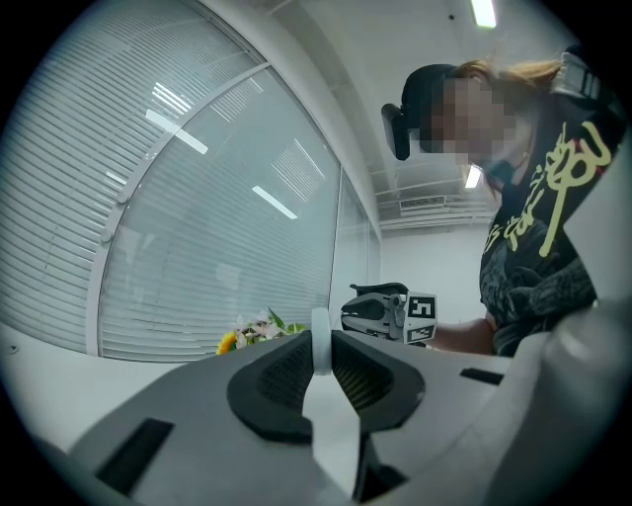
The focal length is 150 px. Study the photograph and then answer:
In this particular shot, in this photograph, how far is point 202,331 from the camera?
357 millimetres

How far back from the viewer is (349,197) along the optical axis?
5.046ft

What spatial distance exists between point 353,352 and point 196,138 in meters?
0.66

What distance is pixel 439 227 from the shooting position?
2711 millimetres

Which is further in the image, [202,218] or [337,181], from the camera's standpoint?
[337,181]

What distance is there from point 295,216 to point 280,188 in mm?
167

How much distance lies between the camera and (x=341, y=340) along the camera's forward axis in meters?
0.09

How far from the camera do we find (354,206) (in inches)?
65.90

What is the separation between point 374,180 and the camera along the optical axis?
2679 mm

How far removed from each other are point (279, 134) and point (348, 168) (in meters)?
1.08

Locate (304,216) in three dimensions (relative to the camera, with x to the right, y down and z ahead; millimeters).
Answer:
(-70, -217, 839)

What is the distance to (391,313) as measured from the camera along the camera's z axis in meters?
0.28

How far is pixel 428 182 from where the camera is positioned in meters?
2.41

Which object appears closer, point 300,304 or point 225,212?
point 225,212

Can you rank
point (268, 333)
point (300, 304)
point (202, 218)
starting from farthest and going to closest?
point (300, 304) → point (202, 218) → point (268, 333)

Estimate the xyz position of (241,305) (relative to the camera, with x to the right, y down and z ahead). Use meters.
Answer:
(-0.269, 0.183, 0.485)

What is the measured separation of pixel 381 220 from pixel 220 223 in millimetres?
3227

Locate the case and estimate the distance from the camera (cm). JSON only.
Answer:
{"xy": [320, 336], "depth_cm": 10.0}
